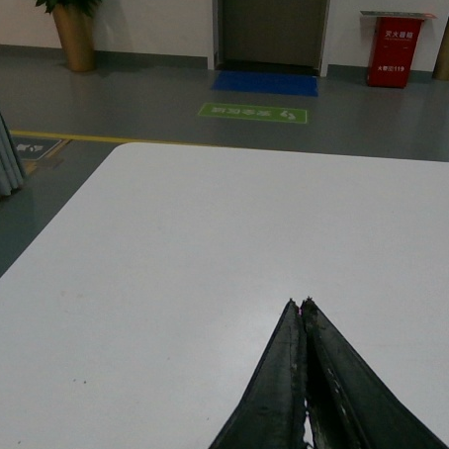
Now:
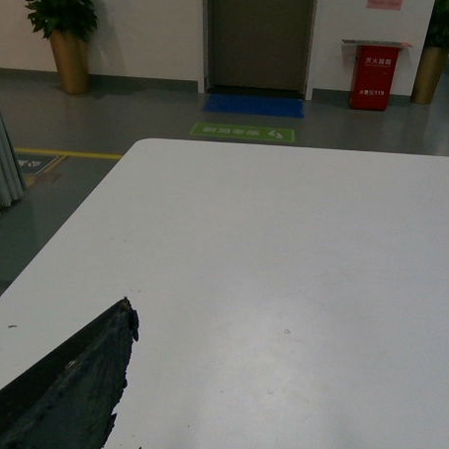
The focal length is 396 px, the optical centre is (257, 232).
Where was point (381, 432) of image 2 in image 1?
out of view
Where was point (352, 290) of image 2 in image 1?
hidden
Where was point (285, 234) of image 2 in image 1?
[278, 276]
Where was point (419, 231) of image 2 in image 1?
[443, 270]
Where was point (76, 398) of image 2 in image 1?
on the gripper
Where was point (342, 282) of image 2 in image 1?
hidden
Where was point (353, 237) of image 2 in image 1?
[361, 280]
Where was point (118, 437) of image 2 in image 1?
out of view
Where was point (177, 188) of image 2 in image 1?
[158, 207]
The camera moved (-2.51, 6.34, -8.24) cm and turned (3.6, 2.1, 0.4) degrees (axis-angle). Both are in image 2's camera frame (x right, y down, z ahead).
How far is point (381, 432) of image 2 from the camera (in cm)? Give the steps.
Same point in image 1: out of view, so can't triangulate
Depth ≈ 25.1 cm
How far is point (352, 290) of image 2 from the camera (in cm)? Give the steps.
Same point in image 1: hidden, so can't triangulate
Depth ≈ 37.9 cm
